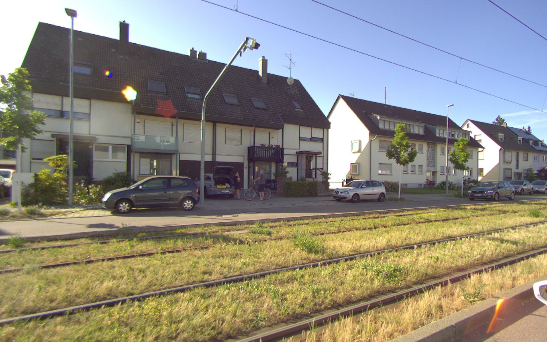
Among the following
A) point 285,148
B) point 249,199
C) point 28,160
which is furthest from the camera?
point 285,148

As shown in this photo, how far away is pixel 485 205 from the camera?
14.6m

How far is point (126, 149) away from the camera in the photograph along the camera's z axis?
19.7m

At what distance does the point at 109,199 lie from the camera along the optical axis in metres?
10.9

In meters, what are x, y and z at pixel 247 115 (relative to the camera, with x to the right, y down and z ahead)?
(-2.30, -4.59, 23.25)

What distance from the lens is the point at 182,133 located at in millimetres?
21669

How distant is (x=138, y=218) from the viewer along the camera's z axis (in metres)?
9.18

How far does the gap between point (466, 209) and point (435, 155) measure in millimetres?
29688

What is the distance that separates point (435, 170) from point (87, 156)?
130 ft

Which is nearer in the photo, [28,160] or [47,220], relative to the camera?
[47,220]

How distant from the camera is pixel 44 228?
7492 millimetres

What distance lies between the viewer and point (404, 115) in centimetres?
3952

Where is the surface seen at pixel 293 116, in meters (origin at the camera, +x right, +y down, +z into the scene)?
(1.67, -5.06, 26.33)

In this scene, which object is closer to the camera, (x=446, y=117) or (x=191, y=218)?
(x=191, y=218)

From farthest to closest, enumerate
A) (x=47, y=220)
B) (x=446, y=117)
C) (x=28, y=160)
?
(x=446, y=117), (x=28, y=160), (x=47, y=220)

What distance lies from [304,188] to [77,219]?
1400 cm

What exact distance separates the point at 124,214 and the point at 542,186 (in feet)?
138

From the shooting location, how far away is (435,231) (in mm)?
7244

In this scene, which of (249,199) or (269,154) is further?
(269,154)

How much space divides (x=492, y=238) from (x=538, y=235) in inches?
57.7

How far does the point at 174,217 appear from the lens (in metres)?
9.48

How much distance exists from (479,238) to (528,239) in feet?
4.10

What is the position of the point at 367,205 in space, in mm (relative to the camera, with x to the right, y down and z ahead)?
(4683, 1587, 14327)
